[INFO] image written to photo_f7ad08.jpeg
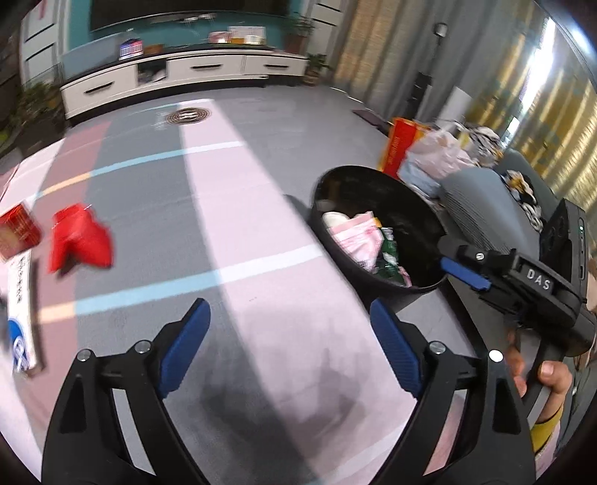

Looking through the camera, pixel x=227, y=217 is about 0.235 m away.
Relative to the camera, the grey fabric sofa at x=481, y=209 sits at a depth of 0.475 m.
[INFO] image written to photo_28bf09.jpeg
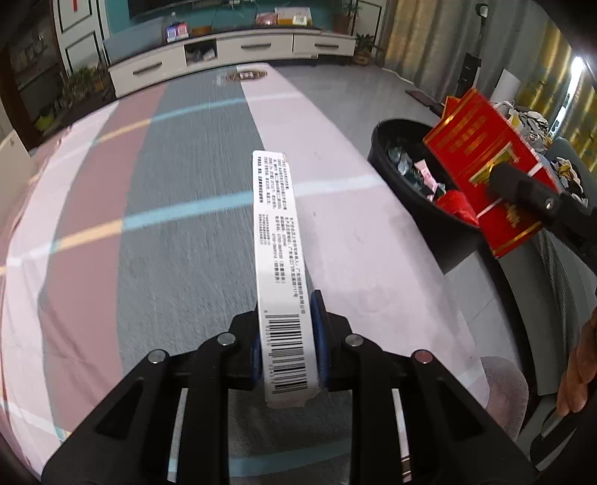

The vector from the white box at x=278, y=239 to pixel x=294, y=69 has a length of 1.955 m.
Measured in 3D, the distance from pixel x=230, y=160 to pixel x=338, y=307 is 0.172 m.
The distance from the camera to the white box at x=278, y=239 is 0.104 m.
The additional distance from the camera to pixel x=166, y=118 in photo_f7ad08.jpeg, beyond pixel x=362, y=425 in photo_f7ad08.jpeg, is 0.205 m.
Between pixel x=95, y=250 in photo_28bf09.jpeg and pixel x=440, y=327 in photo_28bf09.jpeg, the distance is 0.305 m.
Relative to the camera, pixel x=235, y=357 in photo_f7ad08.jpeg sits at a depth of 0.156 m.
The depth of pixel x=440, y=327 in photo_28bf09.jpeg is 0.140 m.
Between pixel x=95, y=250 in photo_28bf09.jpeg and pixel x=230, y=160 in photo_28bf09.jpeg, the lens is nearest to pixel x=95, y=250 in photo_28bf09.jpeg.
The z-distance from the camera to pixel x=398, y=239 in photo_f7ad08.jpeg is 0.386 m.
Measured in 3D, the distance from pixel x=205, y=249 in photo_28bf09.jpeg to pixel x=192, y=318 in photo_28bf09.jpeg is 0.054 m.
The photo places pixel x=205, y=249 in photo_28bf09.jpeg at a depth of 0.166 m.
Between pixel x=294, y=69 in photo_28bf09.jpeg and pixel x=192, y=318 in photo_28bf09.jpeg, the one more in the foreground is pixel x=192, y=318 in photo_28bf09.jpeg.
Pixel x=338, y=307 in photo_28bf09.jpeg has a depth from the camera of 0.148 m.
